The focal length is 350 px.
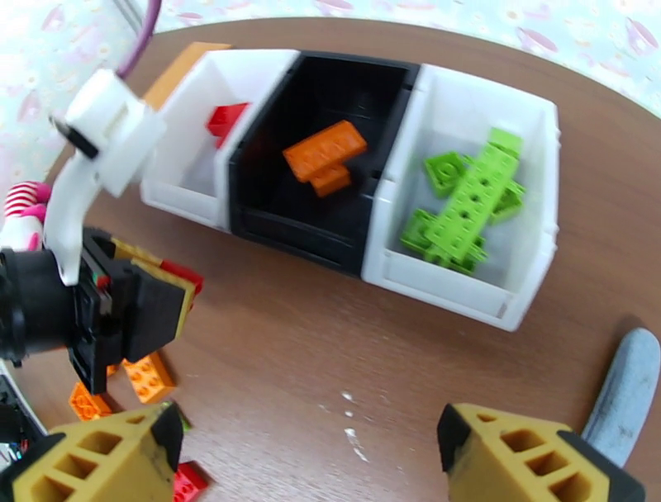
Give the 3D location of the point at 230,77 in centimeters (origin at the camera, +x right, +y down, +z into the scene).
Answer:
(-10.0, -20.3, 34.9)

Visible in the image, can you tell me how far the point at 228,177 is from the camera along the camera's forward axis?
0.857ft

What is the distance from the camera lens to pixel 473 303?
21.8cm

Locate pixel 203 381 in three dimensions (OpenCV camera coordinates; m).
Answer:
(-0.101, 0.111, 0.278)

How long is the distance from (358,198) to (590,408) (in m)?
0.284

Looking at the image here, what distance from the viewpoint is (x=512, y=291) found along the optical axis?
0.702 feet

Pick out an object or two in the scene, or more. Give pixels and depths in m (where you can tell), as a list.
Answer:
- pink-and-white striped plush toy (21, 206)
- black bin (281, 222): 0.262 m

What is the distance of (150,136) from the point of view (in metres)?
0.146

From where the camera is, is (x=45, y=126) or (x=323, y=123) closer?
(x=323, y=123)

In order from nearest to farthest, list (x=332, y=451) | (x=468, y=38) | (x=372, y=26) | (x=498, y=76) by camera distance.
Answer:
(x=332, y=451) → (x=498, y=76) → (x=468, y=38) → (x=372, y=26)

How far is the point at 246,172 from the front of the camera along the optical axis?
26.9cm

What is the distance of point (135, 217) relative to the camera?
36.6 cm

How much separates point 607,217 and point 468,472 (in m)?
0.312

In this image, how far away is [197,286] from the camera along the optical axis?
0.240 meters

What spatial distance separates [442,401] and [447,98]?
0.247 metres

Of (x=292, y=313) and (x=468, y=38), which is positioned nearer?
(x=292, y=313)

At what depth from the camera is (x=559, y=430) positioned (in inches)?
2.39

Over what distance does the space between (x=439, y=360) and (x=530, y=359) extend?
0.256 feet
